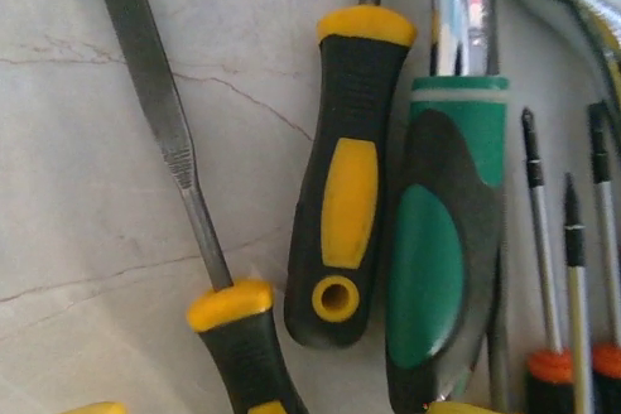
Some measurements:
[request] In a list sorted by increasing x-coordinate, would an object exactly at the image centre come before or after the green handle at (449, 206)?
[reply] before
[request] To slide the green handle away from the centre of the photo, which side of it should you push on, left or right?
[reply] left
